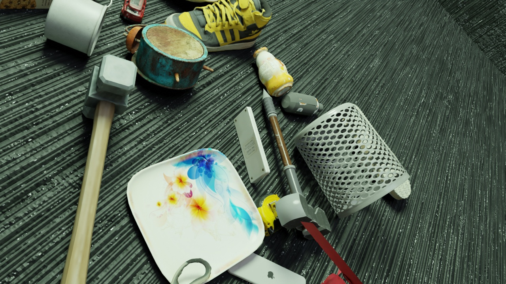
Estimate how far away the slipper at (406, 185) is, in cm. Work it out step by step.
Opposite edges: (356, 105), (396, 199)
Actual size across the line of sight: about 24.8 cm
Size in pixels = sqrt((396 - 356)^2 + (199 - 105)^2) = 102 px
Focal length: about 360 px
Depth = focal length * actual size / size in pixels = 360 * 24.8 / 102 = 87.5 cm
